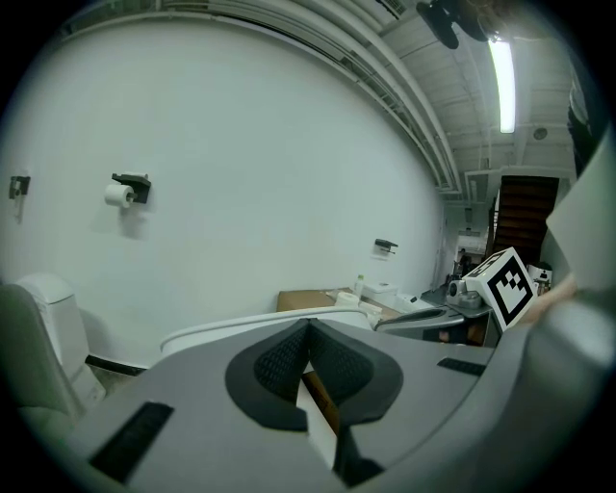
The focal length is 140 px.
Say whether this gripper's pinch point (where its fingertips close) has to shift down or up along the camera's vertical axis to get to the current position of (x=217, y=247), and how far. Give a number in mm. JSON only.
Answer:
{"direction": "up", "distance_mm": 49}

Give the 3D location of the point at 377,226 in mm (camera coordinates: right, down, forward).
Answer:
(653, -184, 1242)

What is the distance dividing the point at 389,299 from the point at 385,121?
185.2 centimetres

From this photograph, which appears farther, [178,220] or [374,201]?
[374,201]

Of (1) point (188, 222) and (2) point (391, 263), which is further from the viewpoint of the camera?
(2) point (391, 263)

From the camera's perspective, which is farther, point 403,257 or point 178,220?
point 403,257

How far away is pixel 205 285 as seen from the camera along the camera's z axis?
621 mm

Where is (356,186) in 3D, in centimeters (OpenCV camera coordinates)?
(39.3, -47.0, 105.0)

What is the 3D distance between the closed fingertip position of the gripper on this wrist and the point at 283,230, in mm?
716

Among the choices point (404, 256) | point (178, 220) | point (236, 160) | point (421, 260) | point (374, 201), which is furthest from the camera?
point (421, 260)

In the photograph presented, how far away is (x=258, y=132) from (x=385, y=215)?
1248 mm

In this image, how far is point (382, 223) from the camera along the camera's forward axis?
1.280 m

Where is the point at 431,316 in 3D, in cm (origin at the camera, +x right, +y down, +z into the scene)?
(16.5, 9.1, 14.6)

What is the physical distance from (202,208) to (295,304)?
0.636m

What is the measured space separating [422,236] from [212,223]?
8.482 feet

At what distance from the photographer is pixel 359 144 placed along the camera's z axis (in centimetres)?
103.1

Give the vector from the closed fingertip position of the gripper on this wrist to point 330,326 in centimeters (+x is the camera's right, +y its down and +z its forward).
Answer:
(0.9, 0.3, -1.6)

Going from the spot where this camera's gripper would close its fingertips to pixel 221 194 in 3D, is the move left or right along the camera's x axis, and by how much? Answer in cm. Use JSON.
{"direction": "left", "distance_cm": 40.6}

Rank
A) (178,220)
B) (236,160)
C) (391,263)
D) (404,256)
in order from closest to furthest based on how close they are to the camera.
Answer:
1. (178,220)
2. (236,160)
3. (391,263)
4. (404,256)

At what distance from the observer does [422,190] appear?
1.805 m

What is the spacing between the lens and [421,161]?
1773 millimetres

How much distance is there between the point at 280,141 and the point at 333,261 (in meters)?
0.835

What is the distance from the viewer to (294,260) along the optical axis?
85.4 centimetres

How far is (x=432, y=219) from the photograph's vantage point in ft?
7.144

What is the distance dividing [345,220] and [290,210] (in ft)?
1.410

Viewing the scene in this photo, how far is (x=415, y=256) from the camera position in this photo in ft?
5.982

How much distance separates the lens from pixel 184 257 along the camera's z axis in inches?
22.13
